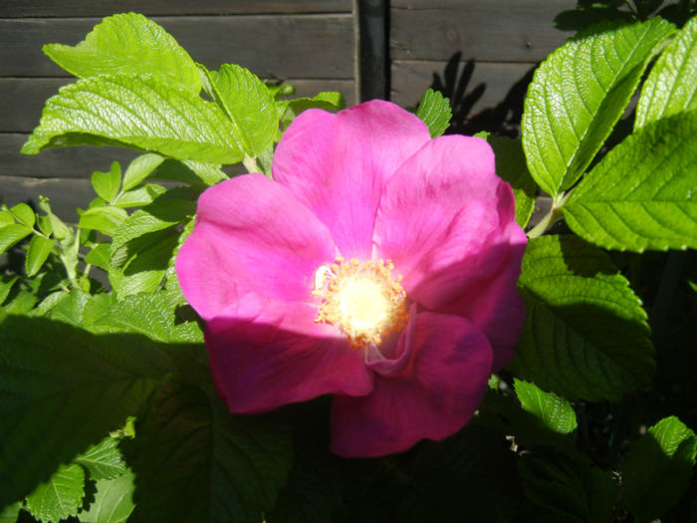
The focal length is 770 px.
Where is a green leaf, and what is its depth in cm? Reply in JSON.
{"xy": [135, 121], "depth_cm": 19.2}
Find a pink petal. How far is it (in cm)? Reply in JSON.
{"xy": [447, 221], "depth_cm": 18.7}
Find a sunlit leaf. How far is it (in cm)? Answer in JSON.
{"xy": [128, 51], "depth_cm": 21.3}
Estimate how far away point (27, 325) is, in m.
0.175
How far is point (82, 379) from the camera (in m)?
0.173
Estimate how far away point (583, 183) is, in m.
0.186
